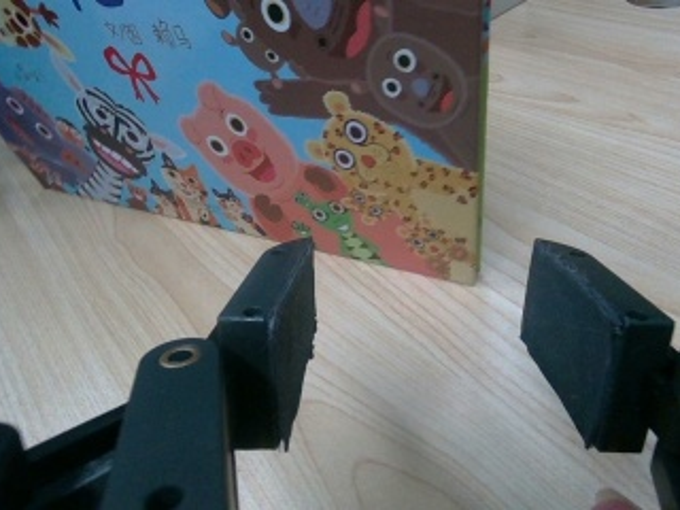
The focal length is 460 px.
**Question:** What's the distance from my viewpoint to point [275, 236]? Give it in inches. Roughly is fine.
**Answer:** 9 inches

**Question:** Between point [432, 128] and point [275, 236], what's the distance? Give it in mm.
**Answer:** 104 millimeters

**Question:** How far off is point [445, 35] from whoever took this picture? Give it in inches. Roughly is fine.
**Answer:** 5 inches

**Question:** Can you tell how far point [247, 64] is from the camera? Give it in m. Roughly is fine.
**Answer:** 0.16 meters

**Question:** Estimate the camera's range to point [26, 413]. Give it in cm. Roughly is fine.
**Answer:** 18 centimeters

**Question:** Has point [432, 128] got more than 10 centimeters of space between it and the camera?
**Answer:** Yes

